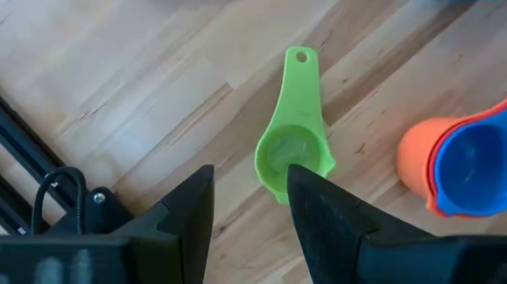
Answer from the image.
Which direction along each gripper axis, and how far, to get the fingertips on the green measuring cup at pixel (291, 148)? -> 4.9 cm to the right, 5.5 cm down, 15.5 cm forward.
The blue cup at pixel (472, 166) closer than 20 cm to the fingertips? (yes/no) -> No.
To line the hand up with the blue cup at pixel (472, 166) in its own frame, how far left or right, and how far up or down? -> 20.3 cm to the right, 6.0 cm down.
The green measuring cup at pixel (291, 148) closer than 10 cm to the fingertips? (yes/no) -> No.
